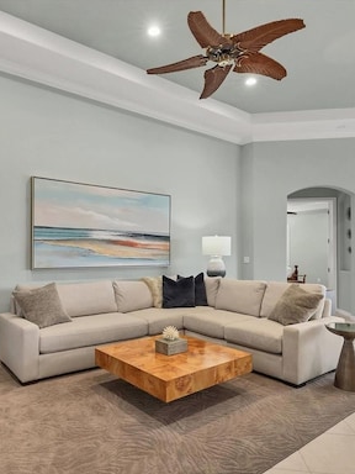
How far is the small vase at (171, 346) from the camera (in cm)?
299.5
